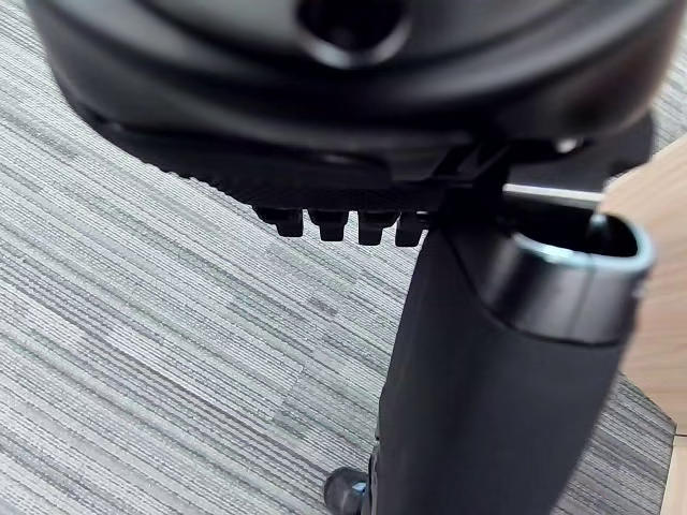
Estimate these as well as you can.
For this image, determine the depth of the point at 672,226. 0.308 m
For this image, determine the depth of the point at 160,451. 0.408 m
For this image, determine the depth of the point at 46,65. 0.522 m
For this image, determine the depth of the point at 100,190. 0.480 m
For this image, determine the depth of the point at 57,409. 0.398 m
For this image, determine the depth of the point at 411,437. 0.060 m
